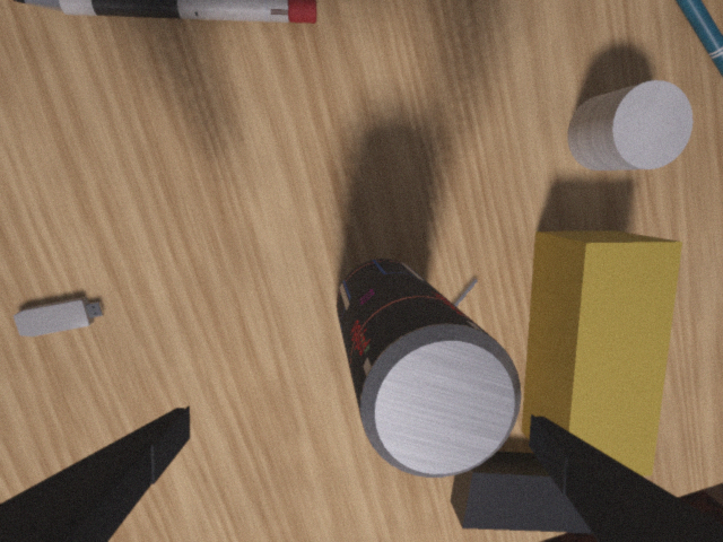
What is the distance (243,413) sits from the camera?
0.932 feet

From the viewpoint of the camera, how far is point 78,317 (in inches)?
10.07

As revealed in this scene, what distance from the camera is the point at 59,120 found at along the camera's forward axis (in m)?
0.243

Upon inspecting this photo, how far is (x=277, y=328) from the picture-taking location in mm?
277

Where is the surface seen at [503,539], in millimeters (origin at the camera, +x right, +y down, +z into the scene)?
(95, 180, 321)

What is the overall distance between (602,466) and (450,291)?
179 mm

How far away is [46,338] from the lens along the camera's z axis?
10.36 inches

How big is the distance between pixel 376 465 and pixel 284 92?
228 millimetres

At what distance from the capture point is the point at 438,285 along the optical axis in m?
0.283

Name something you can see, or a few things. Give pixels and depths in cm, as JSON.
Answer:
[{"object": "plug", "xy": [57, 316], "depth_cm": 25.4}, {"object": "block", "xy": [601, 338], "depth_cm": 24.2}, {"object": "pen", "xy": [190, 9], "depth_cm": 23.2}, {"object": "cylinder", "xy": [632, 128], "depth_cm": 23.5}, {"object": "can", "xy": [424, 373], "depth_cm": 14.7}]

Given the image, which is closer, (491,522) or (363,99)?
(363,99)

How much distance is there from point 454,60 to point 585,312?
15.0 centimetres

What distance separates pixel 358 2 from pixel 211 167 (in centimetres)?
11.6

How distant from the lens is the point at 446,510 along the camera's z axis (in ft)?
1.025

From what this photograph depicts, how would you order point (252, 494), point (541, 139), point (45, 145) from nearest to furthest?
point (45, 145) → point (541, 139) → point (252, 494)

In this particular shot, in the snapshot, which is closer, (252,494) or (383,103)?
(383,103)

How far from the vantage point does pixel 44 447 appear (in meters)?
0.274

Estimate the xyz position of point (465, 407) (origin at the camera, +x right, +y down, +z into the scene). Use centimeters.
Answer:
(3.3, 4.3, 15.0)
